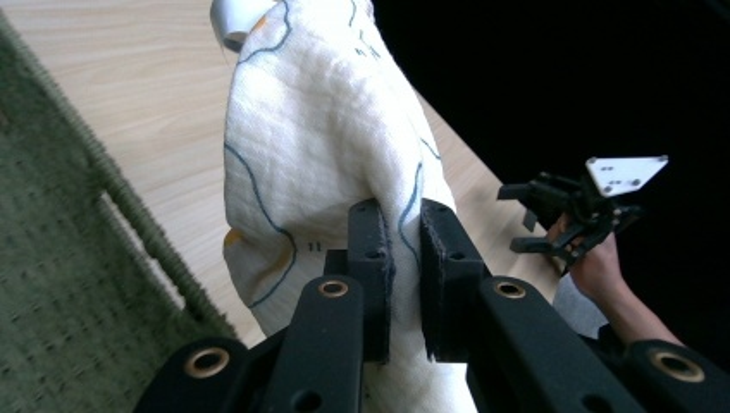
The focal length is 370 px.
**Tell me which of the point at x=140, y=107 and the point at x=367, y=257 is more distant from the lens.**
point at x=140, y=107

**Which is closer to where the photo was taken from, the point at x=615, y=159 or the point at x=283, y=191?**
point at x=283, y=191

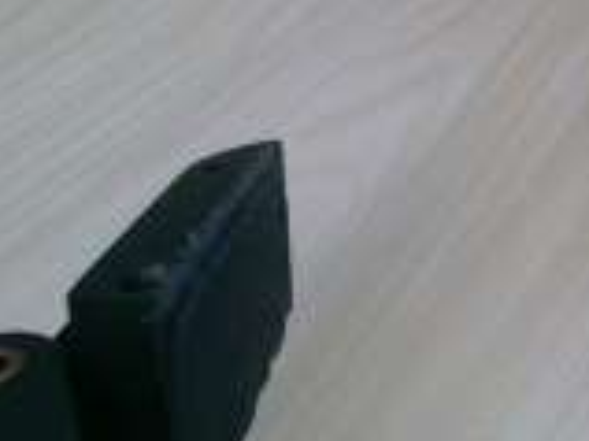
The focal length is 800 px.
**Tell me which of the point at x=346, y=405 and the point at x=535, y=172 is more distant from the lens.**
point at x=535, y=172

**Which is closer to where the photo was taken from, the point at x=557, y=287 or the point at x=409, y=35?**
point at x=557, y=287

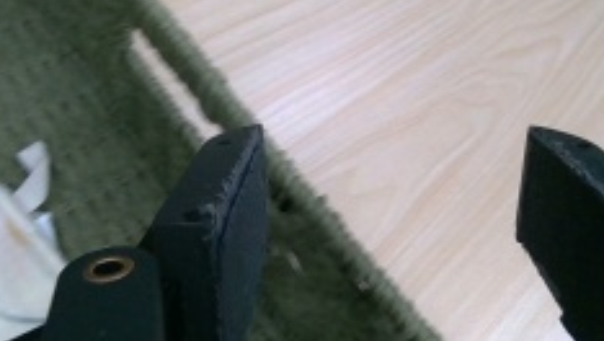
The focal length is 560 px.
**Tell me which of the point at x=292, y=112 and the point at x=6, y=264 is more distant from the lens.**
point at x=292, y=112

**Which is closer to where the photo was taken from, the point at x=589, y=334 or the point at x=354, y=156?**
point at x=589, y=334

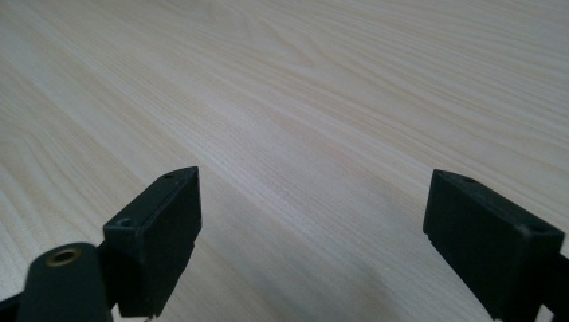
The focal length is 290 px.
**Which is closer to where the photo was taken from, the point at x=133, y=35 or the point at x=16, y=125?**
point at x=16, y=125

